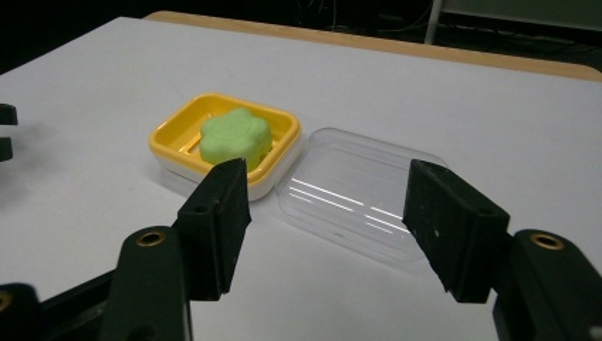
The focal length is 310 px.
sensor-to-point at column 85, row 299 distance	6.4 cm
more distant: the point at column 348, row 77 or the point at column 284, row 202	The point at column 348, row 77
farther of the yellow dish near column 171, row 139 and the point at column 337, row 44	The point at column 337, row 44
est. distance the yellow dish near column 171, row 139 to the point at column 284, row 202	13.4 cm
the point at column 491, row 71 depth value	36.9 cm
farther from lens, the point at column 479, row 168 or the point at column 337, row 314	The point at column 479, row 168
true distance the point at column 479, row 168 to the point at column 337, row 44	30.4 cm
